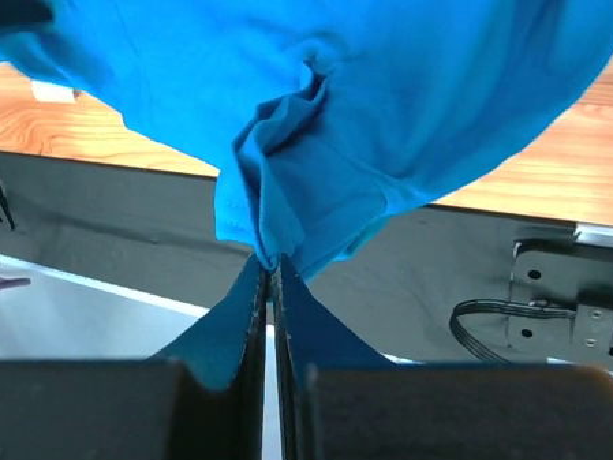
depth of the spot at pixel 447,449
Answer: Looks like 3.2 cm.
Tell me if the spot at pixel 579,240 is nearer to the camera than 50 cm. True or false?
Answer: True.
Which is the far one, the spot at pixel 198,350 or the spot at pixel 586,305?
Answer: The spot at pixel 586,305, it's more distant.
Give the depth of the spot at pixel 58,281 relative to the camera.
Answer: It's 48.9 cm away.
